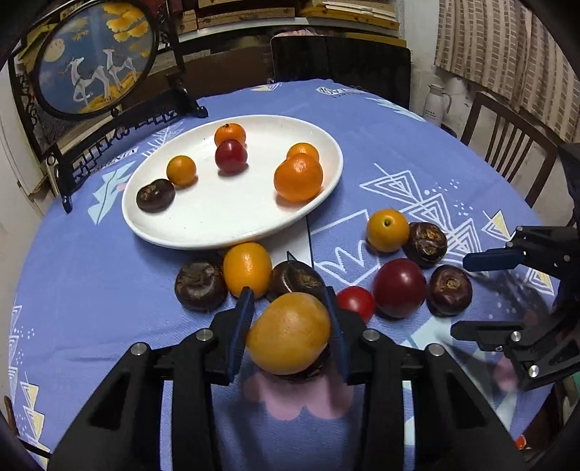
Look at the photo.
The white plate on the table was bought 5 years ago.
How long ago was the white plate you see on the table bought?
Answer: 5 years ago
Distance from camera: which is greater, the white oval plate at column 232, row 225 or point column 152, row 298?
Answer: white oval plate at column 232, row 225
Now determine: the spot at column 437, row 105 or point column 192, row 349, which is farther from the camera?
Answer: spot at column 437, row 105
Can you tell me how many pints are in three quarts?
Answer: There are six pints in three quarts.
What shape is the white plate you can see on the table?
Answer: Oval
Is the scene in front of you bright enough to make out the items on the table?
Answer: Yes, the table is well lit and the items on it are easy to make out.
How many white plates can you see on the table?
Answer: Just one
Is the yellow-orange fruit at column 290, row 333 in excess of 60 millimetres from the lens?
Answer: yes
